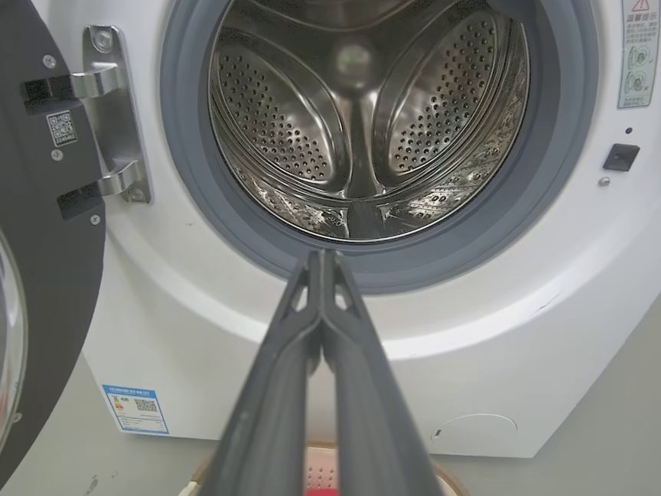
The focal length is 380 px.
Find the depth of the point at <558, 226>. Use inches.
Around 13.7 in.
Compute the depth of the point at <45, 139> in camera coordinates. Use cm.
Around 23.5 cm.
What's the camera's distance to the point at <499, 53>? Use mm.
Around 623 mm.
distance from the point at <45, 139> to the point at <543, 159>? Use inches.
Around 14.5 in.
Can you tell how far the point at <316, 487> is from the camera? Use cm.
Around 44.4 cm.
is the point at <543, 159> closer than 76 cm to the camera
Yep.
